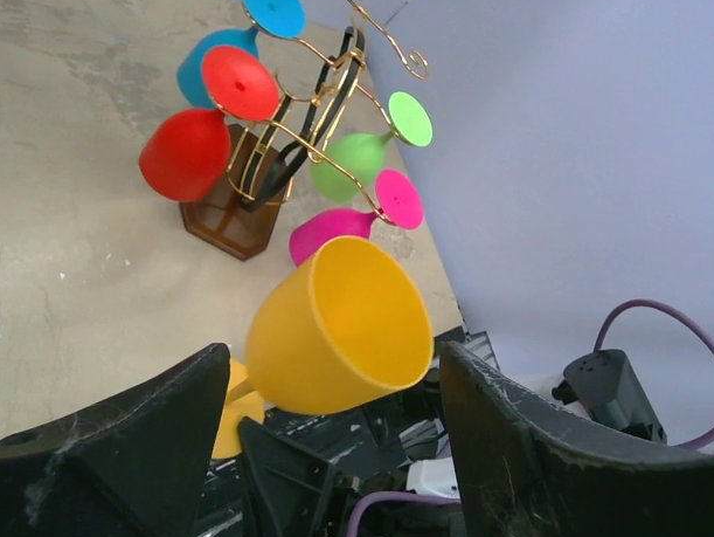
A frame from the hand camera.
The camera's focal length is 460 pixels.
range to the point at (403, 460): 72.1 cm.
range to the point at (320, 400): 21.7 cm.
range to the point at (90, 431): 7.6 cm.
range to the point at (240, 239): 65.4 cm.
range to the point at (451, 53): 94.3 cm.
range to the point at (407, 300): 25.7 cm.
